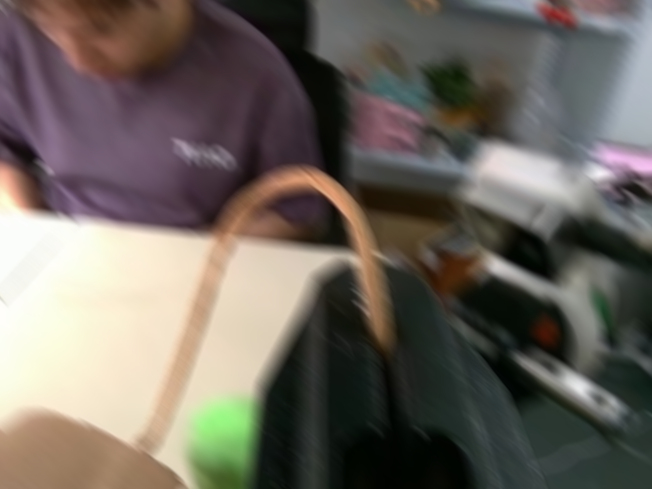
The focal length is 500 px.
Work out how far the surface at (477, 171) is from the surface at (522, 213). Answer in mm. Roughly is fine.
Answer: 25 millimetres
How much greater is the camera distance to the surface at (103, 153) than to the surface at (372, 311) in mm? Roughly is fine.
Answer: 668 millimetres
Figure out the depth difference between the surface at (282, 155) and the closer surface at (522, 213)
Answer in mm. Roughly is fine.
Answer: 566 millimetres
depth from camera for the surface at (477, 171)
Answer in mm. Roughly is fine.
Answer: 201 millimetres
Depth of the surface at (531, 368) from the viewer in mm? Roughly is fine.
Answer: 193 millimetres
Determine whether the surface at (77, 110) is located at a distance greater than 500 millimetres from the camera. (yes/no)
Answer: yes
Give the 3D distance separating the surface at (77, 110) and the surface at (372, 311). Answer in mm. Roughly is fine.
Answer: 776 millimetres
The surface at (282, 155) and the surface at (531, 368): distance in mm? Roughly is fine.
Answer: 609 millimetres
